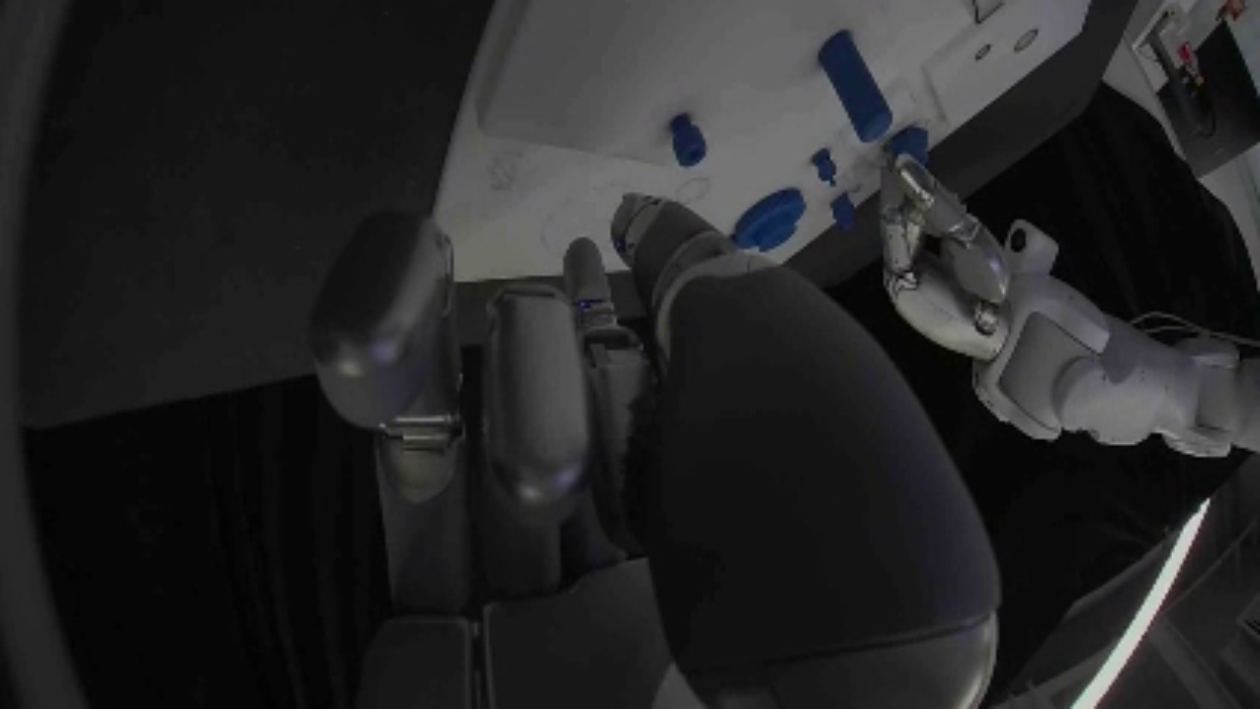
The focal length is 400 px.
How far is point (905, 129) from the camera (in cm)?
27.3
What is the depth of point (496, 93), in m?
0.116
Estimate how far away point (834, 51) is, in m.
0.152
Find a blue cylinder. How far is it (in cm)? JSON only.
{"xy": [858, 90], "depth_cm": 14.8}
